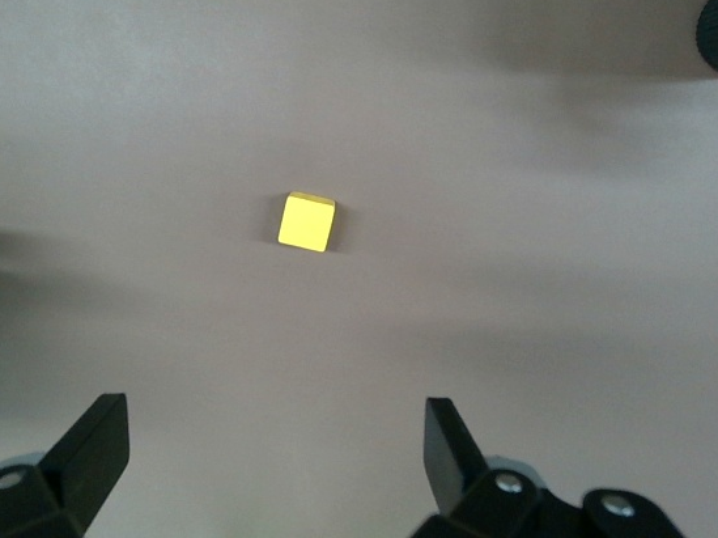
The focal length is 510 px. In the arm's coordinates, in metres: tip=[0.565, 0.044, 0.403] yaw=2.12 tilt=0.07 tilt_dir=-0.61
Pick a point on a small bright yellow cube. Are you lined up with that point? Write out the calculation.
Small bright yellow cube: pixel (309, 214)
Going straight down, the gripper lands at: (323, 233)
Error right in the image ≈ -0.014 m
Error up in the image ≈ 0.020 m
Image right, in the arm's axes = (cos(yaw), sin(yaw)) = (cos(2.12), sin(2.12)) = (-0.522, 0.853)
Image up, in the arm's axes = (-sin(yaw), cos(yaw)) = (-0.853, -0.522)
Move = error right · image right + error up · image up = -0.014 · (-0.522, 0.853) + 0.020 · (-0.853, -0.522) = (-0.010, -0.022) m
New position = tip + move = (0.565, 0.044) + (-0.010, -0.022) = (0.555, 0.022) m
Length of the move = √((-0.010)² + (-0.022)²) = 0.024 m
Lined up (within 0.02 m)? 0.024 ≥ 0.02, so no
